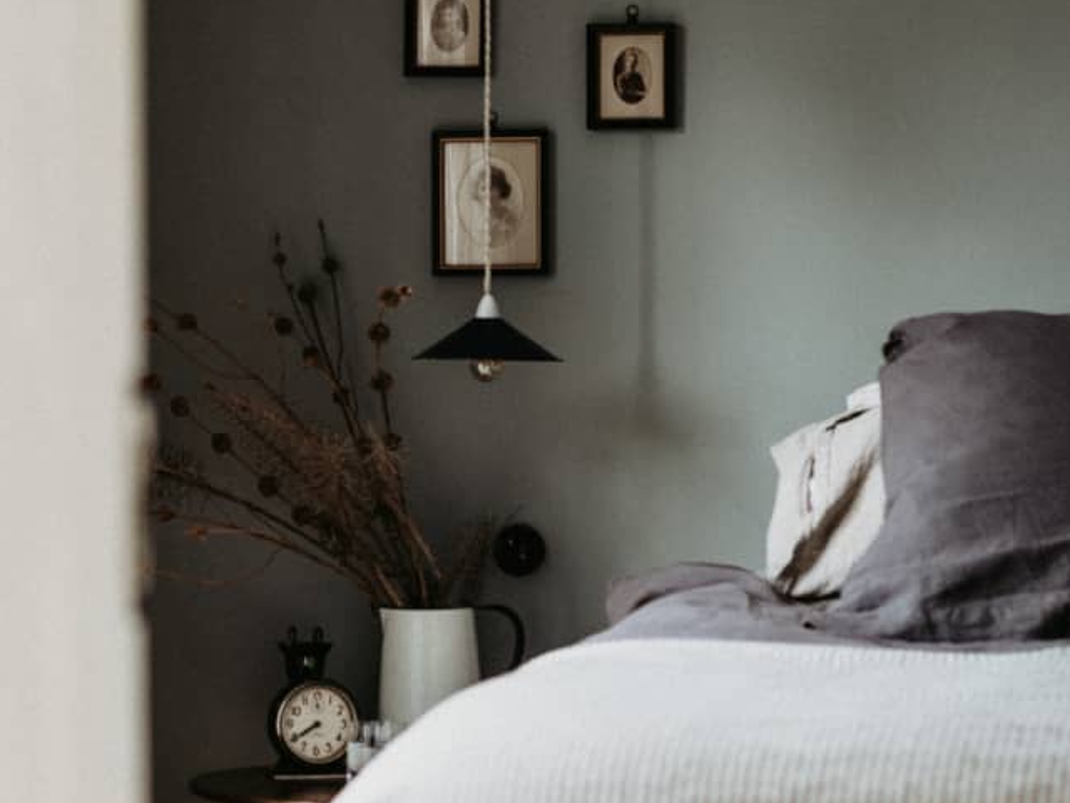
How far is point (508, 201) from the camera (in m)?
3.613
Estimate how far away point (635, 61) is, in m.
3.578
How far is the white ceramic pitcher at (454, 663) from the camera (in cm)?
336.9
